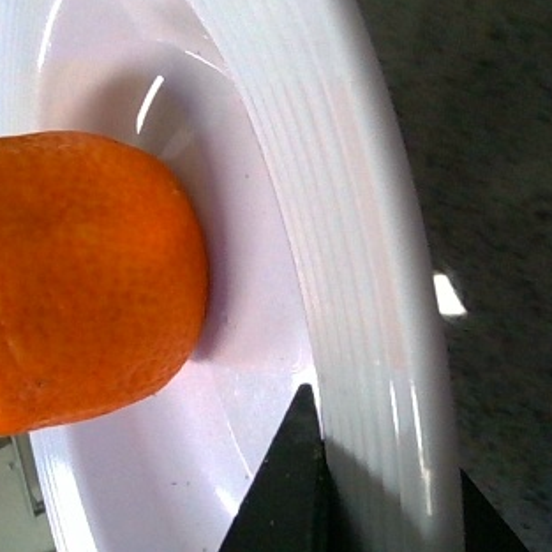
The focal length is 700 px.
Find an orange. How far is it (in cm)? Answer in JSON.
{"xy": [37, 277], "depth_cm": 14.1}
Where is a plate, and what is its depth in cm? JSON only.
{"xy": [235, 44], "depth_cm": 8.6}
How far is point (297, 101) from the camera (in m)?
0.07
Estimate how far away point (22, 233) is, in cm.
14.2
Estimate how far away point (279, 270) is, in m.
0.14
